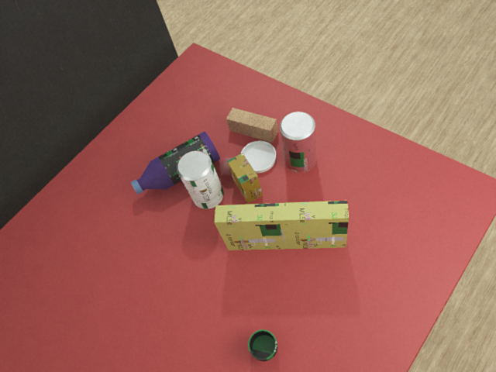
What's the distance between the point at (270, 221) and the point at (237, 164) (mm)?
166 mm.
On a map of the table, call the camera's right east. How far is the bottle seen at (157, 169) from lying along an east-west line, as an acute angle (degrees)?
30°.
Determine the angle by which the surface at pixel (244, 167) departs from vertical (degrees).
90°.
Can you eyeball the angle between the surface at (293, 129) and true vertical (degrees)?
90°.
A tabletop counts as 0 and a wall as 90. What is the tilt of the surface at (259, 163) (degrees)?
0°.
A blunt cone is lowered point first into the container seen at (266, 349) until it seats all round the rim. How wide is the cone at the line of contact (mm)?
43 mm.
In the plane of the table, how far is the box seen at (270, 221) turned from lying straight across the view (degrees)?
2°.
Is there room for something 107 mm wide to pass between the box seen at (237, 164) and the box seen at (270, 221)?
No.
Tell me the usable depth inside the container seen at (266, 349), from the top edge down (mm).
25 mm.
